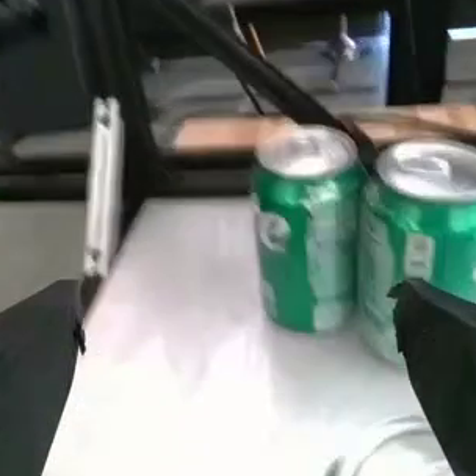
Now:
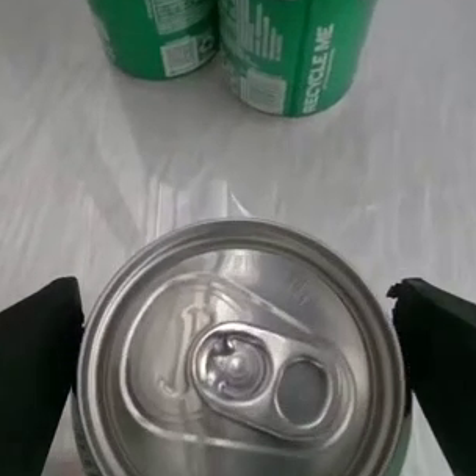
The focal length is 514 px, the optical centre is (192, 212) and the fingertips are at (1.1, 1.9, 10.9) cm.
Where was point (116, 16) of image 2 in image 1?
[283, 282]
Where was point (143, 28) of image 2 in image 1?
[302, 292]
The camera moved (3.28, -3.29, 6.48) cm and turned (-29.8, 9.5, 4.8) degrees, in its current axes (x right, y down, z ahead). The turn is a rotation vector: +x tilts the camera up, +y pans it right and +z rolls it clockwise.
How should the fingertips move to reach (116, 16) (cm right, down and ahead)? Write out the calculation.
Match in image 1: (283, 282)
Lens distortion: small
Without the rotation = (283, 282) rotated by (29.8, -9.5, -4.8) degrees = (192, 0)
Parallax in x = 192 − 116 = 76 px
Pixels from centre = 192 − 192 = 0 px
Depth = (focal length × move right − pixels from centre × move ahead) ÷ parallax = (514 × 3.28 − 0 × 6.48) ÷ 76 = (1685.92 − 0) ÷ 76 = 1685.92 ÷ 76 = 22.2 cm
Right of the camera = (x − centre x) × depth ÷ focal length = (116 − 192) × 22.2 ÷ 514 = -3.3 cm
Down from the camera = (y − centre y) × depth ÷ focal length = (16 − 212) × 22.2 ÷ 514 = -8.5 cm
From the fingertips = (right, down, depth) − fingertips = (-3.3, -8.5, 22.2) − (1.1, 1.9, 10.9) = (-4.4, -10.4, 11.3) cm
Is that point where the fingertips would close? no
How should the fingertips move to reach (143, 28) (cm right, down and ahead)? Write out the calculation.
Match in image 1: (302, 292)
Lens distortion: small
Without the rotation = (302, 292) rotated by (29.8, -9.5, -4.8) degrees = (212, 10)
Parallax in x = 212 − 143 = 69 px
Pixels from centre = 212 − 192 = 20 px
Depth = (focal length × move right − pixels from centre × move ahead) ÷ parallax = (514 × 3.28 − 20 × 6.48) ÷ 69 = (1685.92 − 129.6) ÷ 69 = 1556.32 ÷ 69 = 22.6 cm
Right of the camera = (x − centre x) × depth ÷ focal length = (143 − 192) × 22.6 ÷ 514 = -2.2 cm
Down from the camera = (y − centre y) × depth ÷ focal length = (28 − 212) × 22.6 ÷ 514 = -8.1 cm
From the fingertips = (right, down, depth) − fingertips = (-2.2, -8.1, 22.6) − (1.1, 1.9, 10.9) = (-3.3, -10.0, 11.7) cm
Is that point where the fingertips would close? no
